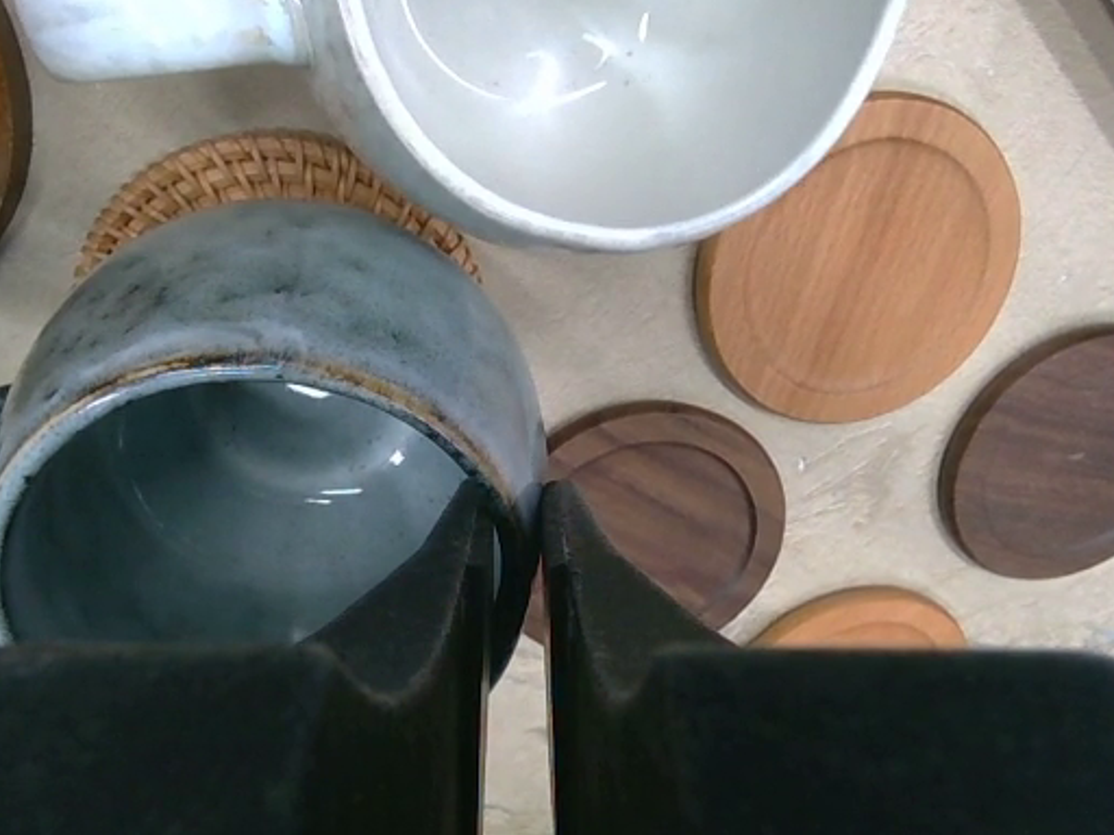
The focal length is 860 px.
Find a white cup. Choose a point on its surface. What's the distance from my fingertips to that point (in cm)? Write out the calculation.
Where the fingertips would meet: at (519, 497), depth ≈ 15.0 cm
White cup: at (590, 59), depth ≈ 19.0 cm
Forward = object depth - fingertip depth = 19.0 - 15.0 = 4.0 cm
Right of the fingertips ≈ 1.6 cm
Down from the fingertips ≈ -9.3 cm
Straight-line distance = √(forward² + right² + down²) = √(4.0² + 1.6² + (-9.3)²) = 10.2 cm
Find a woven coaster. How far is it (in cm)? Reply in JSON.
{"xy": [253, 166], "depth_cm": 19.3}
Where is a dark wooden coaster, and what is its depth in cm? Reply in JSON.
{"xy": [677, 483], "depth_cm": 24.6}
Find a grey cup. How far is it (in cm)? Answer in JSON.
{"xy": [246, 418], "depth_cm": 19.3}
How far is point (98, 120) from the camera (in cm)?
18.7
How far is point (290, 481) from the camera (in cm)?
19.4
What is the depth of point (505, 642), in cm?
13.7
